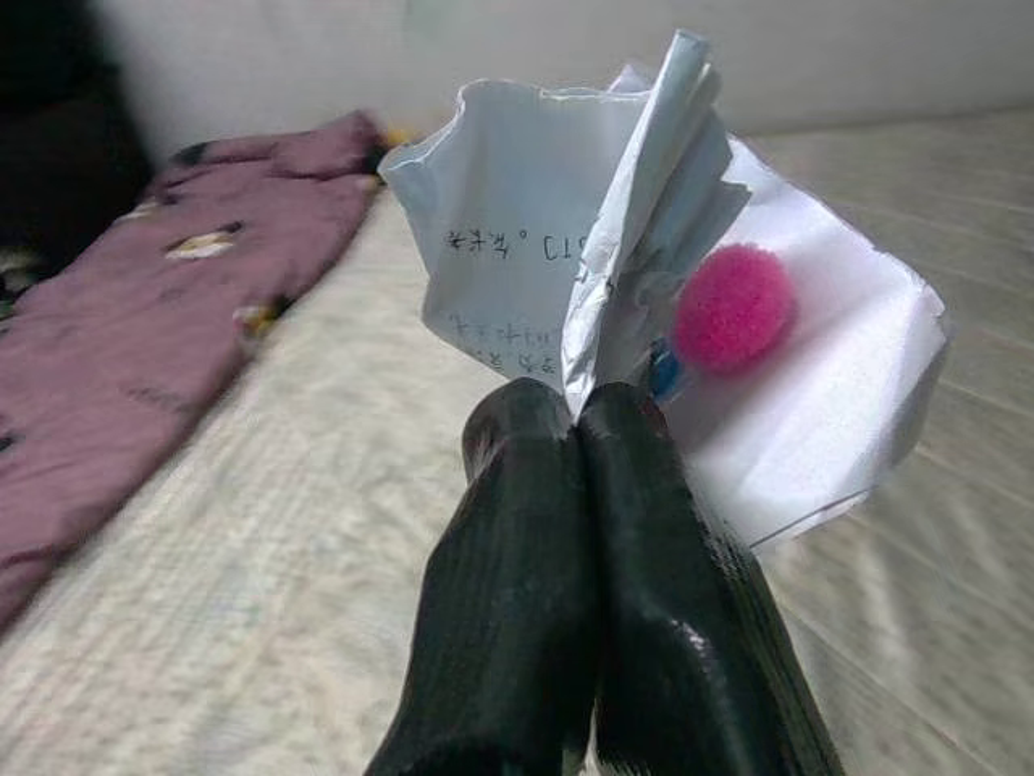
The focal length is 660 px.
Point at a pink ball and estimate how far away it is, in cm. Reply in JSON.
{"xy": [734, 311], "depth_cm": 11.2}
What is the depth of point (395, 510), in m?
0.550
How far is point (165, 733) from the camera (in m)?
0.428
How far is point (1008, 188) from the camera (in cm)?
81.3
